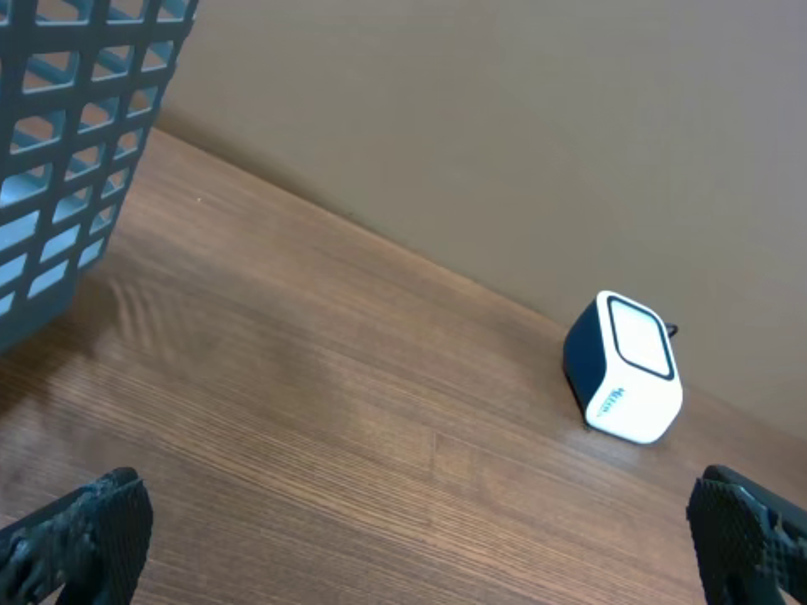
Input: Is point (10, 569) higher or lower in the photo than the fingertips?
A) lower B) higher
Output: A) lower
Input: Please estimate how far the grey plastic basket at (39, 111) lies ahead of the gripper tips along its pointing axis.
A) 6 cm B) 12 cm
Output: B) 12 cm
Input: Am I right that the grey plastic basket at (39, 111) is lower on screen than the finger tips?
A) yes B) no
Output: B) no
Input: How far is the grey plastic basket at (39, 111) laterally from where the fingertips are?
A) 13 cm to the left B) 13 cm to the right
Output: A) 13 cm to the left
